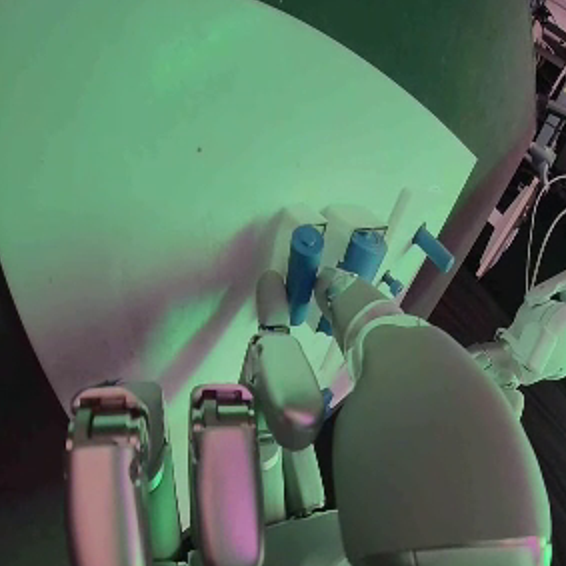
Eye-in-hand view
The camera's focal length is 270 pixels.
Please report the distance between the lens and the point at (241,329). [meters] 0.156
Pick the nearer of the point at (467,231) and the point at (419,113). point at (419,113)
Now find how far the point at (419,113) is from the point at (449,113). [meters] 0.051
